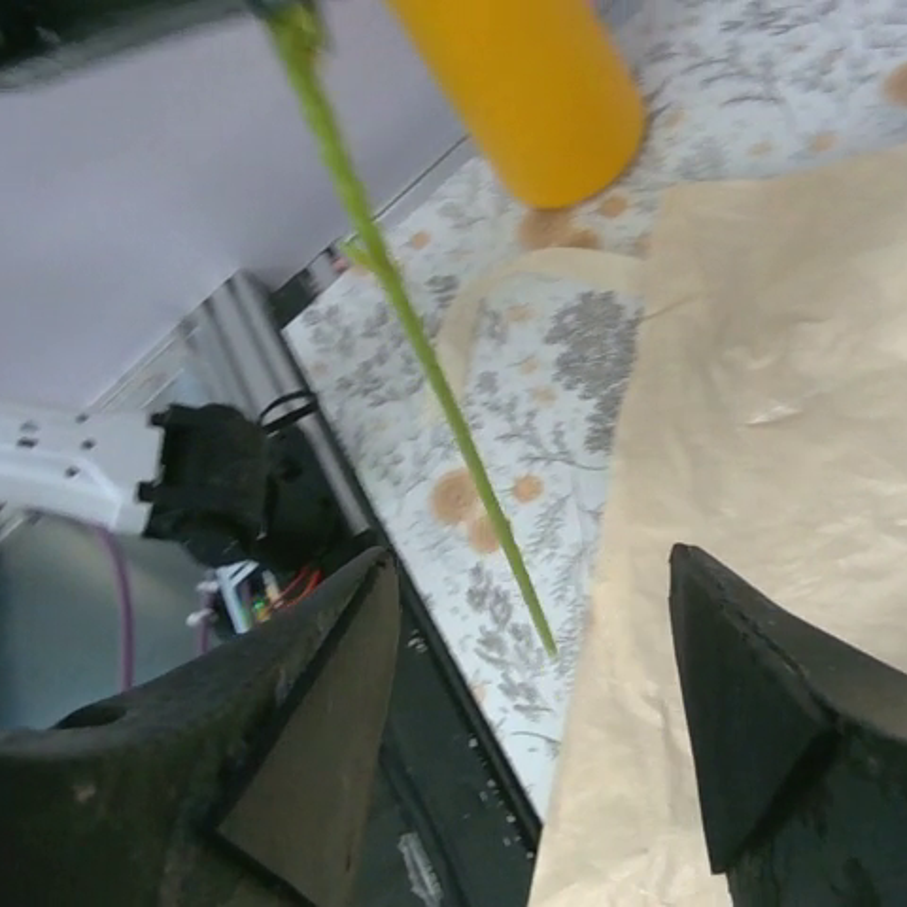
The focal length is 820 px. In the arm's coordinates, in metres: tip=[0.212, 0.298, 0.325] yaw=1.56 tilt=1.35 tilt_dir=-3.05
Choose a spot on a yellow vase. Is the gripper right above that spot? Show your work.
Yellow vase: pixel (520, 55)
Going straight down, the gripper lands at: (819, 745)
Offset right in the image ≈ -0.096 m
Offset up in the image ≈ 0.398 m
Image right, in the arm's axes = (cos(yaw), sin(yaw)) = (cos(1.56), sin(1.56)) = (0.011, 1.000)
Image up, in the arm's axes = (-sin(yaw), cos(yaw)) = (-1.000, 0.011)
Move = offset right * image right + offset up * image up = -0.096 * (0.011, 1.000) + 0.398 * (-1.000, 0.011) = (-0.399, -0.092) m
New position = tip + move = (0.212, 0.298) + (-0.399, -0.092) = (-0.187, 0.206) m
Length of the move = sqrt((-0.399)^2 + (-0.092)^2) = 0.409 m
Lined up (within 0.02 m)? 0.409 >= 0.02, so no
